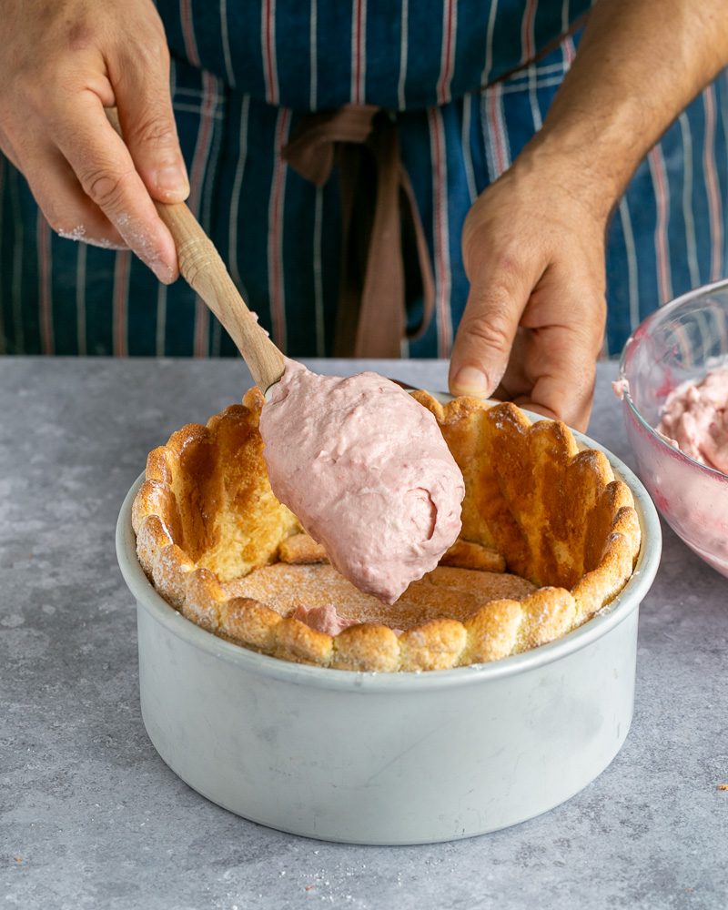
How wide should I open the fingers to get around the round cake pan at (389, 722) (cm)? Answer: Close to 17.2 cm.
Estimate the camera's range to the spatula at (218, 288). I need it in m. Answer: I'd estimate 0.704 m.
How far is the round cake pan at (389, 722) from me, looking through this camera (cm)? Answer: 58.5 cm or so.
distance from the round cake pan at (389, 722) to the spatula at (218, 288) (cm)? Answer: They're about 21.2 cm apart.
